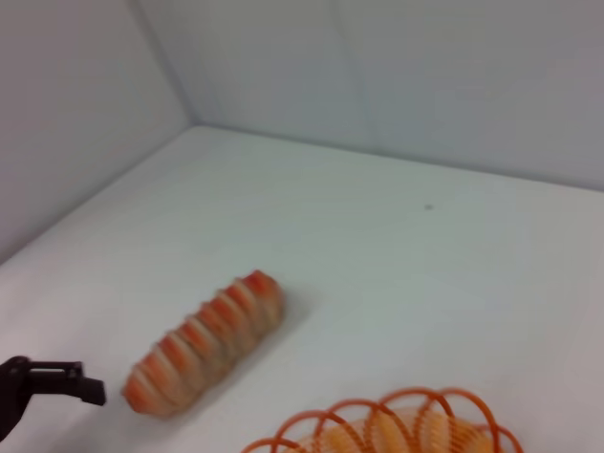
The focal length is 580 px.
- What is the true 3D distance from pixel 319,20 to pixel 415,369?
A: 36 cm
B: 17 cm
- A
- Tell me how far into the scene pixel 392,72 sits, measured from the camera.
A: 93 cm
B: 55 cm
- B
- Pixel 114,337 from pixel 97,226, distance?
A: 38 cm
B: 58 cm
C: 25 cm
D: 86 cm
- C
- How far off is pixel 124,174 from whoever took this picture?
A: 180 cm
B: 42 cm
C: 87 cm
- C
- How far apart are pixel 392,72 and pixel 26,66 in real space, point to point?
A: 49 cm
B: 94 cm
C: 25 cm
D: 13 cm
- A
